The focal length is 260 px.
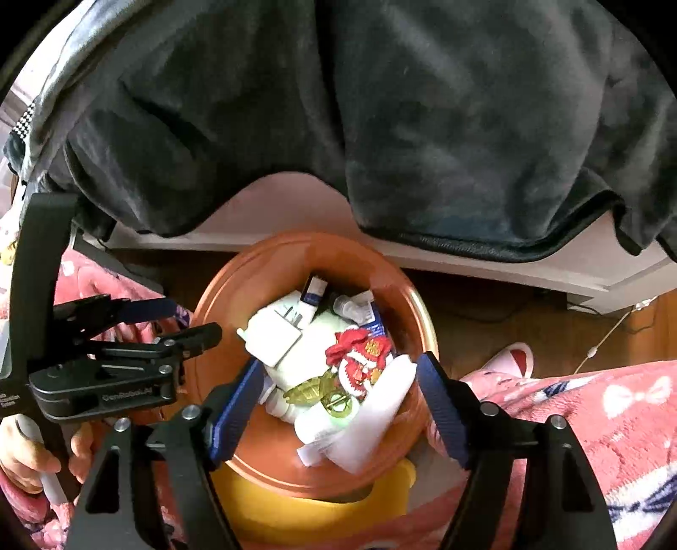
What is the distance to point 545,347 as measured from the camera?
361mm

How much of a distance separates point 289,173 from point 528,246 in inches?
7.12

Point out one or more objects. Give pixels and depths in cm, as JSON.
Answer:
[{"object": "slipper", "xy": [512, 359], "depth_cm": 35.6}, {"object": "white tube", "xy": [372, 418], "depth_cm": 19.0}, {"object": "orange bin", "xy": [219, 295], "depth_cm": 24.3}]

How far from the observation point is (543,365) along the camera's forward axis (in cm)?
35.5

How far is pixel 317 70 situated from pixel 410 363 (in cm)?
20.7

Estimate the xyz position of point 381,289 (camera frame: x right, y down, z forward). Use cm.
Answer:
(4.1, -0.4, 26.0)

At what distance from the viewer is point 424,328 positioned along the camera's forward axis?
0.596 feet

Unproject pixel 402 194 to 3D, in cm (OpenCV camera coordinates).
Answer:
(2.9, -4.6, 11.4)

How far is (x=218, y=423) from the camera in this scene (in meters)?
0.070

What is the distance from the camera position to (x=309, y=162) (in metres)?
0.162

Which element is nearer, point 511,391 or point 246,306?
point 511,391

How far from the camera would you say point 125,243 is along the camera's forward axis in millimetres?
528

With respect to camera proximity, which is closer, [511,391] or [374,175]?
[374,175]

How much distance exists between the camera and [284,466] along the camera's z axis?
21.6 cm

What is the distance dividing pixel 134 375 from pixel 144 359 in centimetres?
2.0

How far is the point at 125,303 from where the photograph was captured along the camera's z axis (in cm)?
15.4

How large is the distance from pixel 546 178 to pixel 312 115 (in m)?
0.107

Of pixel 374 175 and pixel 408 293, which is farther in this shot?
pixel 408 293
